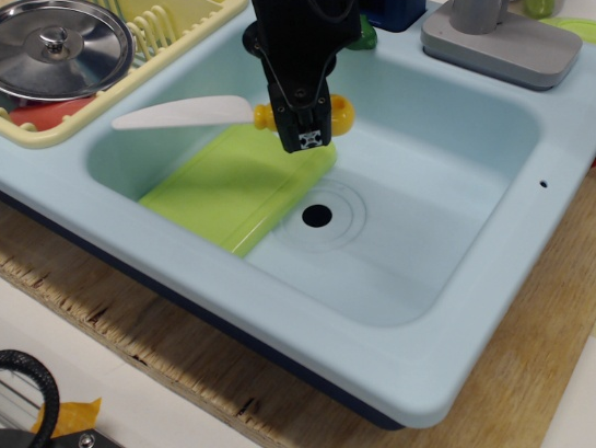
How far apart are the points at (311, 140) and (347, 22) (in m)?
0.057
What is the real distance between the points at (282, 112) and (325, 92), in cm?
2.3
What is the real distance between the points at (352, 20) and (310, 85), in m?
0.038
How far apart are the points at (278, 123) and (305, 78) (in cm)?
3.4
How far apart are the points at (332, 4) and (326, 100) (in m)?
0.046
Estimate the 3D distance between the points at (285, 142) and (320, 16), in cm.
7.0
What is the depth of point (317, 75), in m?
0.301
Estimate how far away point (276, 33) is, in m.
0.301
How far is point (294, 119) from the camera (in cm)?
32.5
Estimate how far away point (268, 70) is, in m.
0.358
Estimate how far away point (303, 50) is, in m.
0.311
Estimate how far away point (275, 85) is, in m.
0.368
